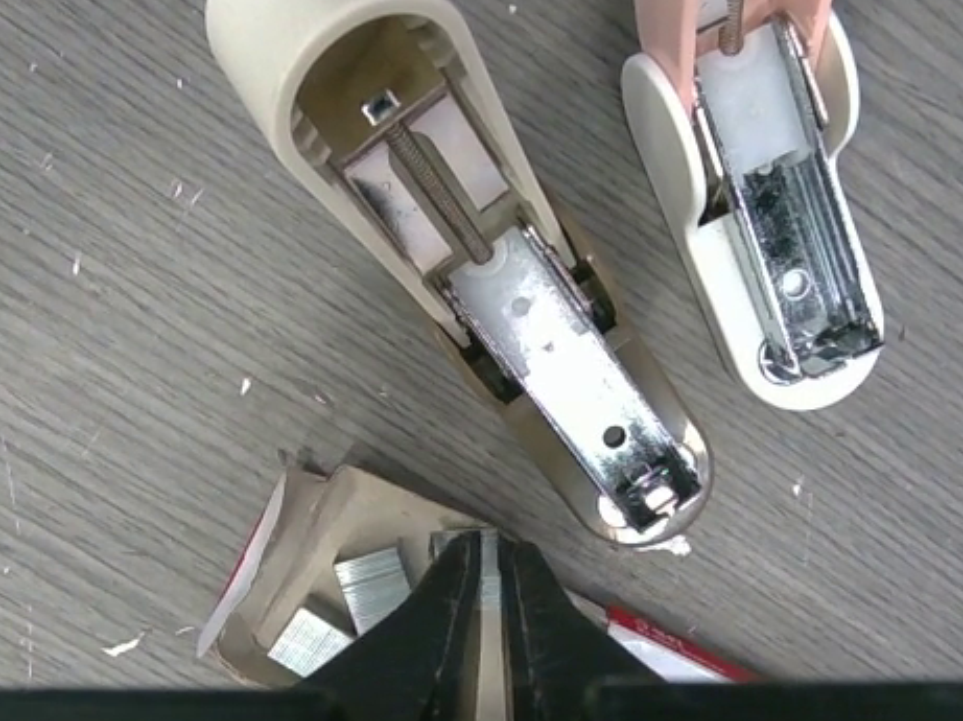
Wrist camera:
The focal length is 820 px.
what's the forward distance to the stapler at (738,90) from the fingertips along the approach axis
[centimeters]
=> 3.6
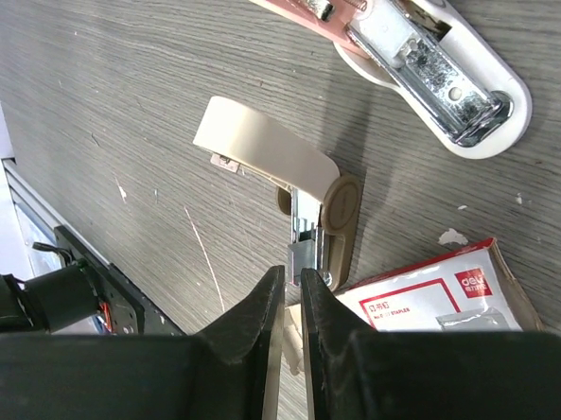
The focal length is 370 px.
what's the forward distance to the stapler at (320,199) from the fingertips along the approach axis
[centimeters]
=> 1.7
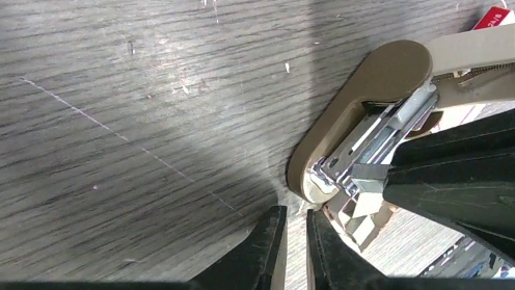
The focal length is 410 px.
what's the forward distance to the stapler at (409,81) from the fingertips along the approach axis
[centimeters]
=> 2.6
